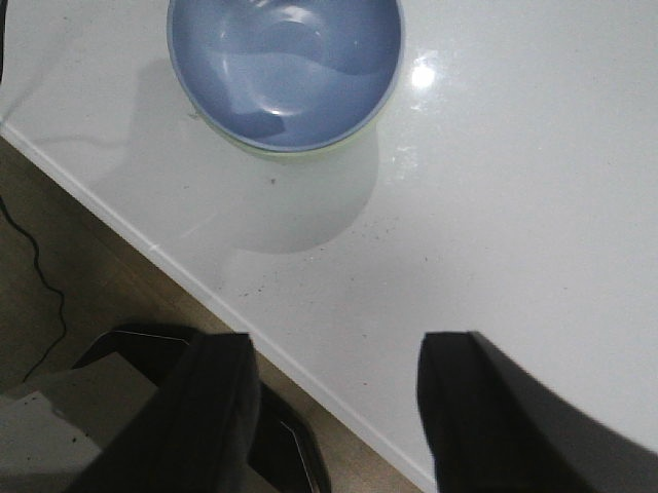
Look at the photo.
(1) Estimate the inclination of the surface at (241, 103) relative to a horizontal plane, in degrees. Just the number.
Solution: 44
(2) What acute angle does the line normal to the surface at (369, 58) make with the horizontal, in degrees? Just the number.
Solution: 32
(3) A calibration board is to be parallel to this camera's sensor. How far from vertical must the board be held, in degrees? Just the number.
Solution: 76
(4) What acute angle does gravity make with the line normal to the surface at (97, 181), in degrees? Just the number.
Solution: 0
